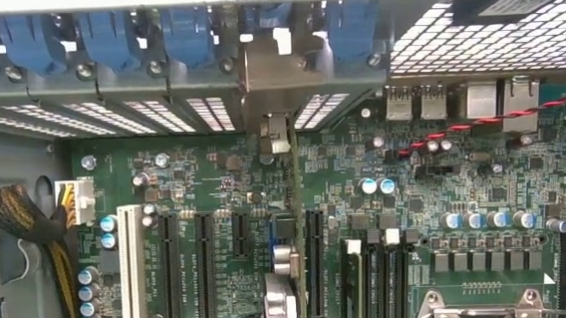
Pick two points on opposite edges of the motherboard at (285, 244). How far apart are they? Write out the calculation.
Physical span ≈ 27.3 cm
Edges: (78, 232), (560, 262)
Span in the image = √((560 − 78)² + (262 − 232)²) = 483 px
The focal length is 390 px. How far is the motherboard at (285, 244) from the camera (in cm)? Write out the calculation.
Depth = focal length × physical span ÷ span in the image = 390 × 27.3 ÷ 483 = 22.0 cm
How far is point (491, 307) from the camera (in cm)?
22.0
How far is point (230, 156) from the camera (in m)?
0.219
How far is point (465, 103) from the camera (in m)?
0.190
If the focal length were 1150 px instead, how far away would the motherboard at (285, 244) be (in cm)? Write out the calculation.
Depth = focal length × physical span ÷ span in the image = 1150 × 27.3 ÷ 483 = 65.0 cm
